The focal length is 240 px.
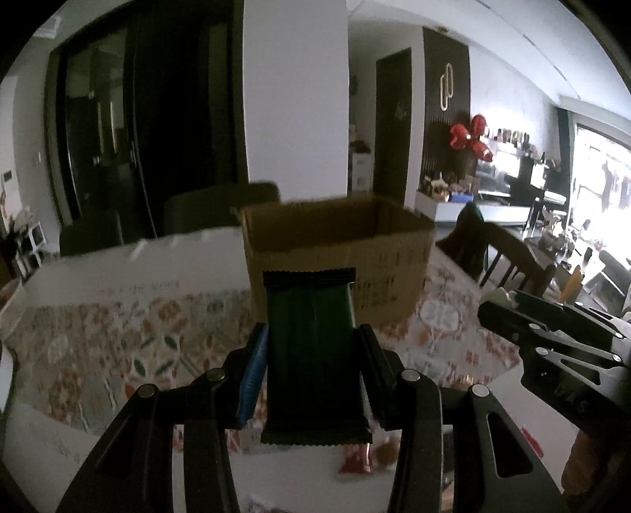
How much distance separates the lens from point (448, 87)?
1.649 meters

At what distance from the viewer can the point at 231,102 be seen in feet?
3.512

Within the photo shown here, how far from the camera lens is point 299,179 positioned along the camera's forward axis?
4.468ft

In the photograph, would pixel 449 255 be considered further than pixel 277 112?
No

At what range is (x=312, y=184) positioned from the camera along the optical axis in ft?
4.575

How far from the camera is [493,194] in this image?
7.929 feet

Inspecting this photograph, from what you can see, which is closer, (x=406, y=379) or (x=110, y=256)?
(x=406, y=379)

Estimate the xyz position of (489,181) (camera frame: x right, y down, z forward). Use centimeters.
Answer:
(223.1, -109.5, 232.4)

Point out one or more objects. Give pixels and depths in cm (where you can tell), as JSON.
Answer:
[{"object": "box", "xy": [339, 253], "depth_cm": 24.3}, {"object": "table", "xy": [99, 272]}]

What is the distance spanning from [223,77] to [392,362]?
1561 millimetres

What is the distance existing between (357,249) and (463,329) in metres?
0.238

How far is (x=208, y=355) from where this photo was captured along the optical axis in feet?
0.972

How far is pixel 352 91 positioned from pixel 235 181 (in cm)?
337.8

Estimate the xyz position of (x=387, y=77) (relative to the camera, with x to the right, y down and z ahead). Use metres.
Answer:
(0.981, -2.483, 2.330)

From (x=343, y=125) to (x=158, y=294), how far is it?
1.299 m

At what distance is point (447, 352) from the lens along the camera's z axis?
292 millimetres

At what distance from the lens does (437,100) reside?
5.864 ft

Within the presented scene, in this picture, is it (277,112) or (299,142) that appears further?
(299,142)
